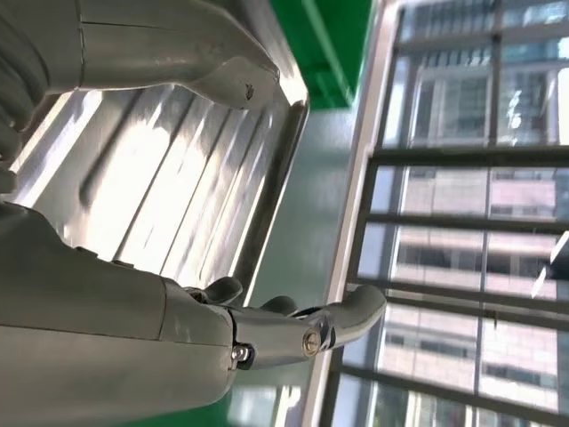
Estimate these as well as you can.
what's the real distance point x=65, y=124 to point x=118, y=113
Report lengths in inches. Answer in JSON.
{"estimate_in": 1.5}
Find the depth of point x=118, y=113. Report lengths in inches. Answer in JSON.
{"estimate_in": 9.6}
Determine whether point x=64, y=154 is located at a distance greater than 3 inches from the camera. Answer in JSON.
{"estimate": true}
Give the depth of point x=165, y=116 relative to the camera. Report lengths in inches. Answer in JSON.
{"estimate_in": 11.1}
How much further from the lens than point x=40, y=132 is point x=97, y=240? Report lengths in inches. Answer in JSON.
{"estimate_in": 1.4}
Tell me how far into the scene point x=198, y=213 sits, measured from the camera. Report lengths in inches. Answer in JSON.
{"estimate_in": 12.7}
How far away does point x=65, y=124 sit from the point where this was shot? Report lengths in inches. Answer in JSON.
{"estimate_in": 8.4}
